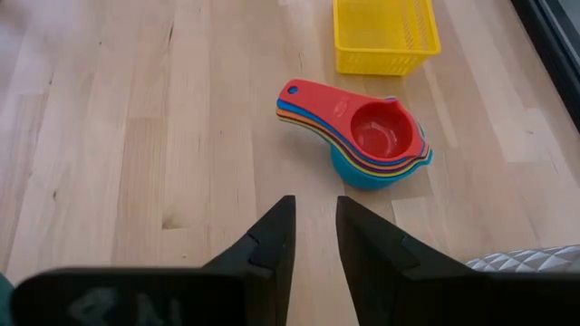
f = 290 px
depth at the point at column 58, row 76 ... 34.5 centimeters.
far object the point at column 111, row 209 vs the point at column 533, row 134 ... The point at column 533, row 134.
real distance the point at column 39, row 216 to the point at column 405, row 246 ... 34.4 centimeters.
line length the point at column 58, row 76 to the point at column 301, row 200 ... 32.1 centimeters.
